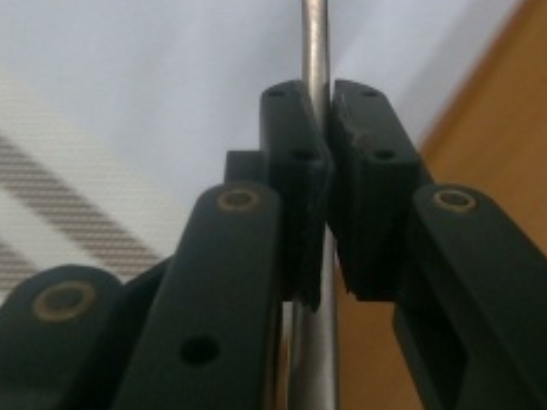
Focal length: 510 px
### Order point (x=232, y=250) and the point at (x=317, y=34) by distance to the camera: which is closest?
Pretty sure it's point (x=232, y=250).

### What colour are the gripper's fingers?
The gripper's fingers are black.

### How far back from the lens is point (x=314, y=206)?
The camera is 0.09 m from point (x=314, y=206).

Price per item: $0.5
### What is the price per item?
The price per item is $0.5.

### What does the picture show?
A black robot gripper is closed around a thin, shiny metal rod or handle, with white and brown surfaces behind it.

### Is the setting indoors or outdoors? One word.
Indoors

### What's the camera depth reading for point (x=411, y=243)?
0.08 m from the camera.

